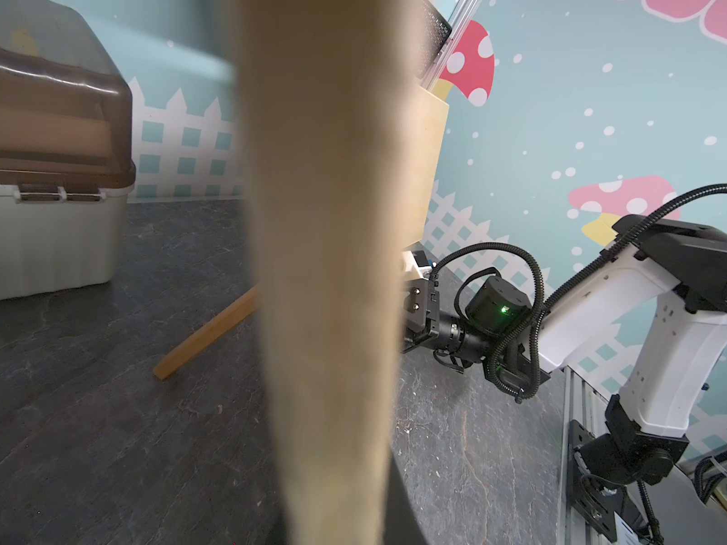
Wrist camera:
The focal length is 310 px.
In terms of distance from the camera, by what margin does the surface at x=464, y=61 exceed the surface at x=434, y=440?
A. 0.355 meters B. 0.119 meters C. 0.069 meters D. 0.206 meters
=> A. 0.355 meters
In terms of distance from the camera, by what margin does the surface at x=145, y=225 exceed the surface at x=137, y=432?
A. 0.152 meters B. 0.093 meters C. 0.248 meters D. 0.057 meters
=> A. 0.152 meters
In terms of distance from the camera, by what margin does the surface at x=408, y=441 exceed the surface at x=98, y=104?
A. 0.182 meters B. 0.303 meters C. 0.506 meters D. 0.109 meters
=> A. 0.182 meters
